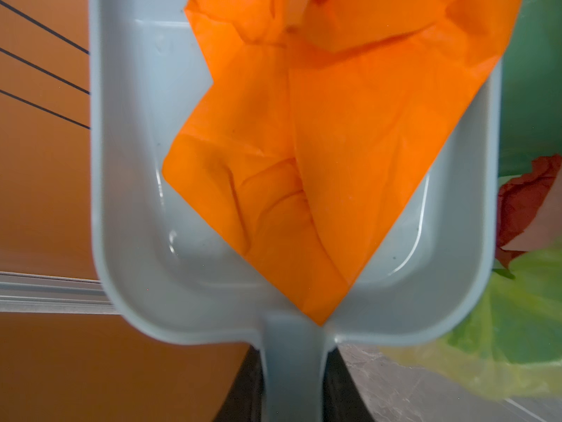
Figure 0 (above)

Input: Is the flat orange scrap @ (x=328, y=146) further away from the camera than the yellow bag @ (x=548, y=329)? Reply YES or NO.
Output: NO
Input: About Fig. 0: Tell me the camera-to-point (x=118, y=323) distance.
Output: 19.3 inches
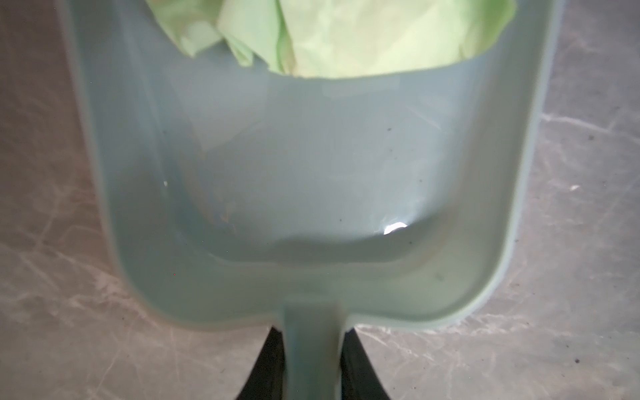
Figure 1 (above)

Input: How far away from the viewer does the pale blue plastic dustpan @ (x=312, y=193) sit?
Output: 3.4 inches
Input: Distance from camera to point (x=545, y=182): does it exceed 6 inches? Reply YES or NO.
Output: NO
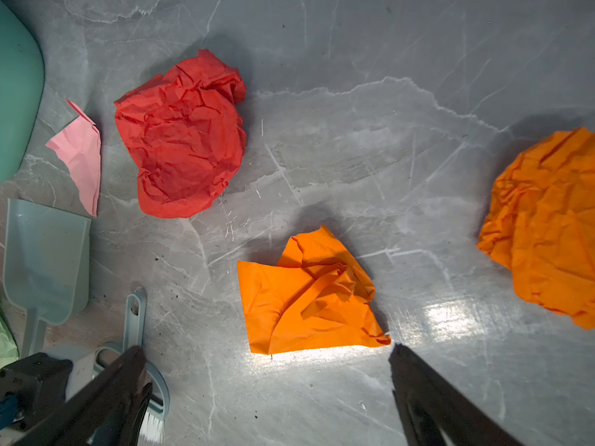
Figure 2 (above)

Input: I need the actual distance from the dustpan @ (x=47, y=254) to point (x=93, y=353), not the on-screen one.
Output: 7.0 inches
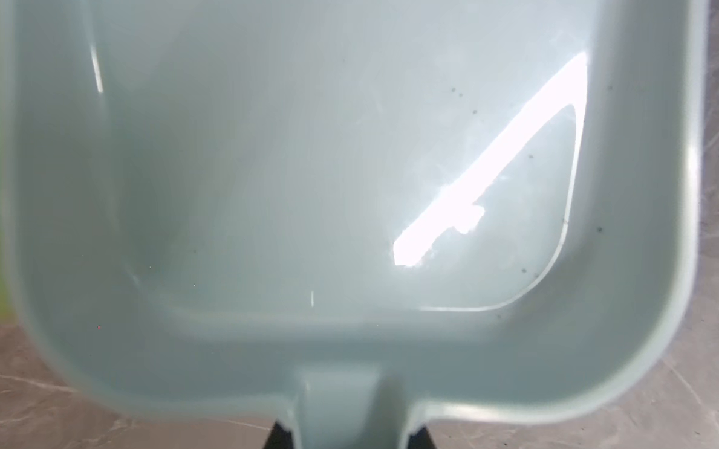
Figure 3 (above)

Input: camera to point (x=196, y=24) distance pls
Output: 3.1 inches
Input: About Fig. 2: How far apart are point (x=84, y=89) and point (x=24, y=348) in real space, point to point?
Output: 11.1 inches
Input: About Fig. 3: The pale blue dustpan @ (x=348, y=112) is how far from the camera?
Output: 3.3 inches
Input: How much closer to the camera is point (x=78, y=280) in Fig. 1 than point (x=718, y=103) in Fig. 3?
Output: 7.3 inches
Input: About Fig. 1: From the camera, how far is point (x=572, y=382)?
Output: 5.5 inches
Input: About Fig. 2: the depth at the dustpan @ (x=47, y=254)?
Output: 10.5 inches
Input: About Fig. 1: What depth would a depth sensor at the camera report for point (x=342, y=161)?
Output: 3.3 inches
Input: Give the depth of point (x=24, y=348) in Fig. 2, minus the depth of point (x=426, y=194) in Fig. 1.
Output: 6.5 inches
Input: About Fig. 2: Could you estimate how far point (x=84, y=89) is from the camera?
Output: 8.6 inches
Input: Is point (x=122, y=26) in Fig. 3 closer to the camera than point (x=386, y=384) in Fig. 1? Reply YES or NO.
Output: YES
